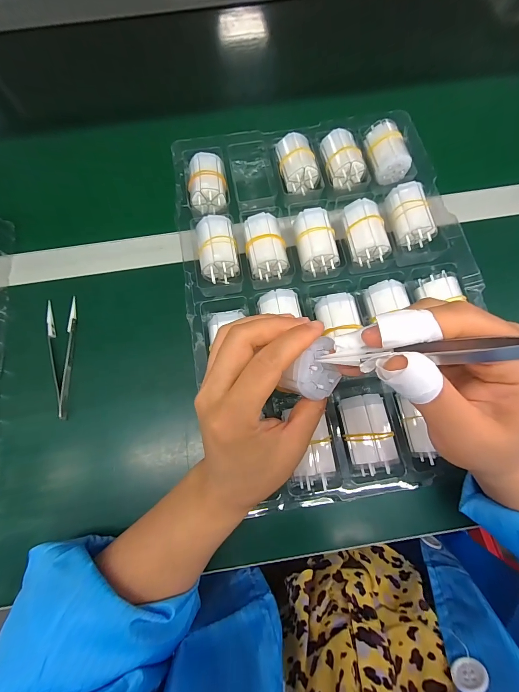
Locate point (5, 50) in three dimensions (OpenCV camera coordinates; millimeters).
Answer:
(-723, -841, 882)

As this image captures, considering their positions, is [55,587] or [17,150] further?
[17,150]

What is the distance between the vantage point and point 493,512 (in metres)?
0.21

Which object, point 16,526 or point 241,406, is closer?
point 241,406

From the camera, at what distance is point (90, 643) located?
182 millimetres

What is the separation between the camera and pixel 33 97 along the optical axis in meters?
1.01

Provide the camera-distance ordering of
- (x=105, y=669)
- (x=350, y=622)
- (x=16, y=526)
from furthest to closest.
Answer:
(x=16, y=526) > (x=350, y=622) > (x=105, y=669)

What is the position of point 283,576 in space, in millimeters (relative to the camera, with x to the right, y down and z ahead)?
(22, 207, 279)

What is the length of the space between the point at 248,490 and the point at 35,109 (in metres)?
1.46

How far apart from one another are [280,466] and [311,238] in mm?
220

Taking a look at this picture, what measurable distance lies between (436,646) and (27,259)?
0.51m

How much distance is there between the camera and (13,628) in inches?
7.62

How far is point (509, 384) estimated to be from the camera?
0.14 m

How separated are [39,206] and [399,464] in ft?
4.66

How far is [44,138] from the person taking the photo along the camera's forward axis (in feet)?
3.86

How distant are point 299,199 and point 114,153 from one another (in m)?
1.26

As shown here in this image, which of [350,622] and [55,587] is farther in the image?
[350,622]

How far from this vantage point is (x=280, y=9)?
114.6 cm

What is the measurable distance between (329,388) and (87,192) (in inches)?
56.79

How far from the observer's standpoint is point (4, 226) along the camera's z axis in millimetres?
342

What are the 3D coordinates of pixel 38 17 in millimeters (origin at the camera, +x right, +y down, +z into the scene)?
(-619, -921, 869)

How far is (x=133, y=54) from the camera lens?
1.07 m

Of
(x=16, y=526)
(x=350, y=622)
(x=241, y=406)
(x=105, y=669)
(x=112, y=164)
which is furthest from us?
(x=112, y=164)
